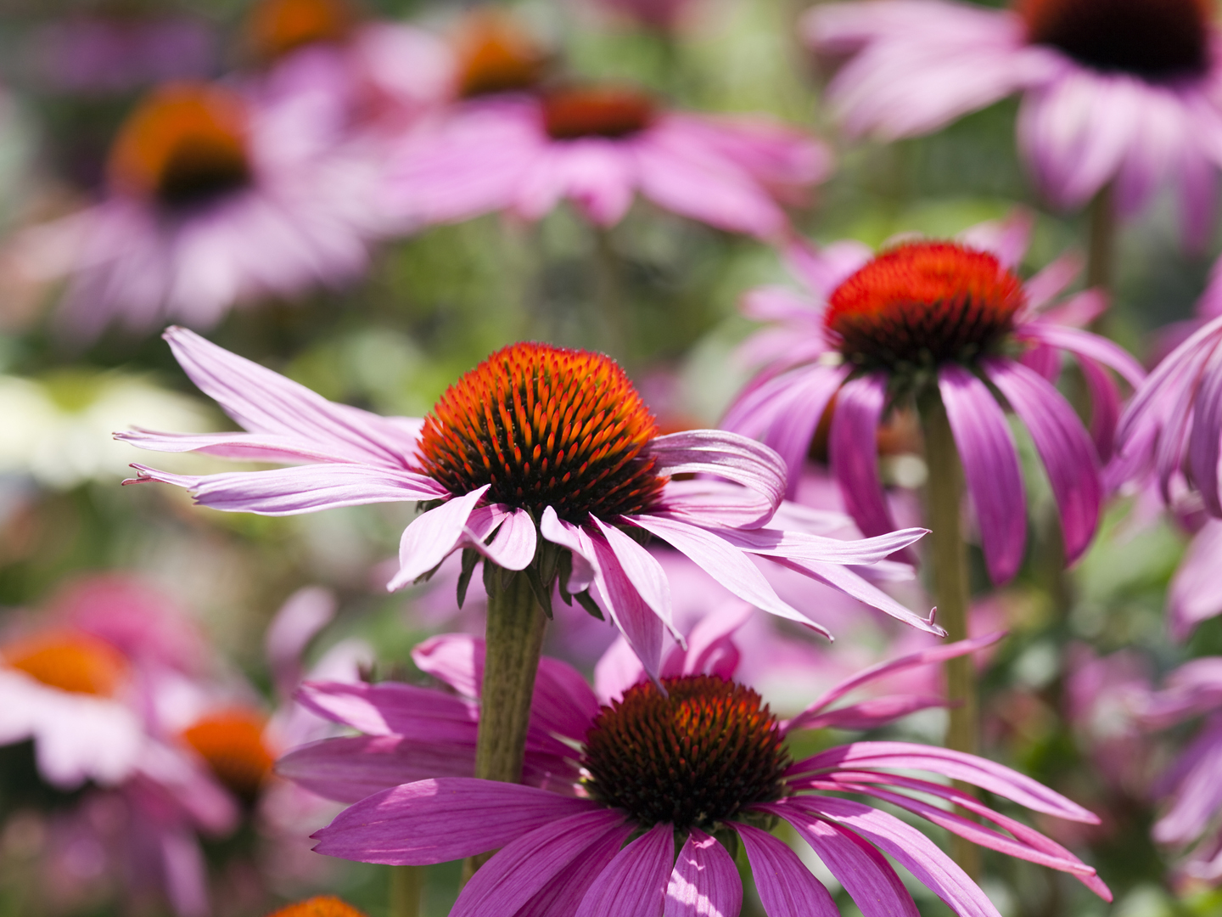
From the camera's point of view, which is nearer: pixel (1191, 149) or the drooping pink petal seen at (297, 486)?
The drooping pink petal seen at (297, 486).
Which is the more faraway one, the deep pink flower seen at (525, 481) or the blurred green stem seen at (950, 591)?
Farther: the blurred green stem
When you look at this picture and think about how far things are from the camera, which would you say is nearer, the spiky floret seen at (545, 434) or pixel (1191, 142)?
The spiky floret seen at (545, 434) is closer.
